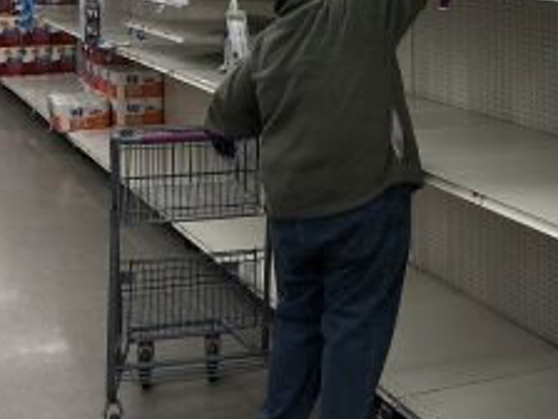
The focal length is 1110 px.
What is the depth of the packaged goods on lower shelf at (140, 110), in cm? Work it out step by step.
Edge pixels: (112, 113), (164, 109)
Real span: about 34.7 cm
Span in pixels = sqrt((164 - 112)^2 + (113 - 109)^2) = 52 px
Distance = focal length * real span / span in pixels = 1110 * 34.7 / 52 = 740.7 cm
